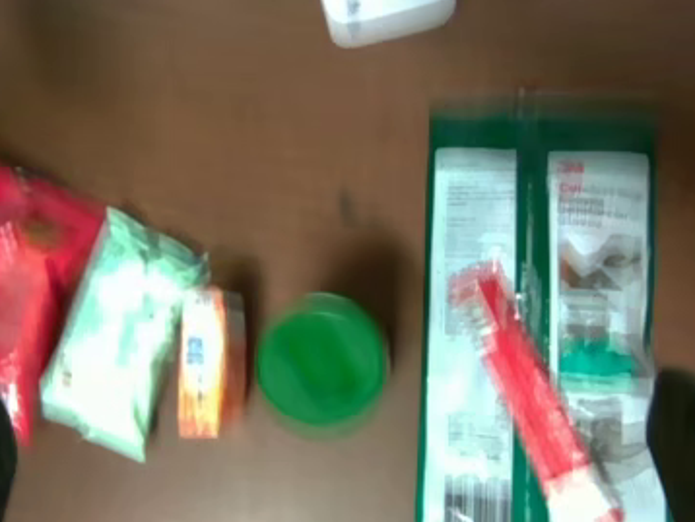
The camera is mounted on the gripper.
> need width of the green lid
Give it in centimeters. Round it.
6 cm.
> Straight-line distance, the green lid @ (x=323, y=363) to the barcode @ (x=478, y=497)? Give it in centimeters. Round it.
13 cm.
